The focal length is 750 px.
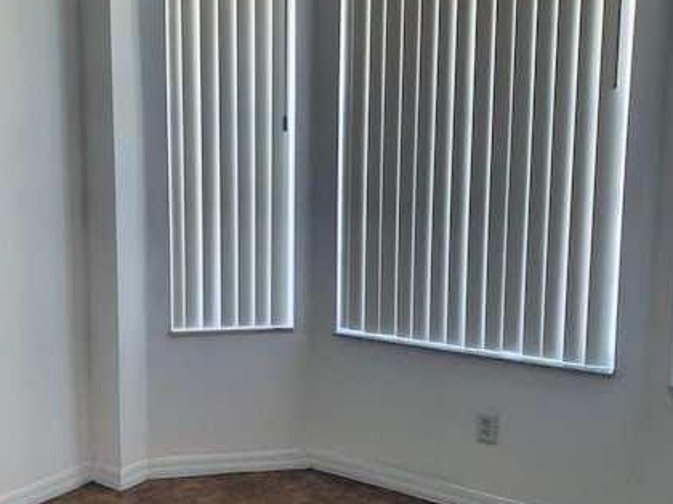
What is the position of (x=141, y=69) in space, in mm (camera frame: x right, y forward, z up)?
(-762, 2882, 714)

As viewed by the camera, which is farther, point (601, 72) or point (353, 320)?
point (353, 320)

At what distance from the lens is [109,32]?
2758mm

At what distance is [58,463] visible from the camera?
9.47 feet

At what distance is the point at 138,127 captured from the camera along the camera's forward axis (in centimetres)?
289

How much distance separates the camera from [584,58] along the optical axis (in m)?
2.53

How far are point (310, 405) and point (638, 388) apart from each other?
131cm

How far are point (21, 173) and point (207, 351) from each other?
101 cm

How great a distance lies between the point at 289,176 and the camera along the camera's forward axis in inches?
121

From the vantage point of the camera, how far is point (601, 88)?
2510 millimetres

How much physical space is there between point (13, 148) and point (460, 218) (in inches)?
65.0

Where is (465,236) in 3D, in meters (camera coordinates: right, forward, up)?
(0.47, 2.79, 0.06)

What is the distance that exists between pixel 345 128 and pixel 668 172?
3.89 feet

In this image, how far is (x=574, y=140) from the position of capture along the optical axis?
2.57m

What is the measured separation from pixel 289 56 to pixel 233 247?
0.80m

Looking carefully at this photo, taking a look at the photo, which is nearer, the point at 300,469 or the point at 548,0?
the point at 548,0

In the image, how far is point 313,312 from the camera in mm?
3140

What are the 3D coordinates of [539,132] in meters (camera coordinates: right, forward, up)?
(0.69, 2.62, 0.41)

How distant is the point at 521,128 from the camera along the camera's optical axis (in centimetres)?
266

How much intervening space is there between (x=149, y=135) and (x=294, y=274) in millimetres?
815

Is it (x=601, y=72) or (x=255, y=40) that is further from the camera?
(x=255, y=40)
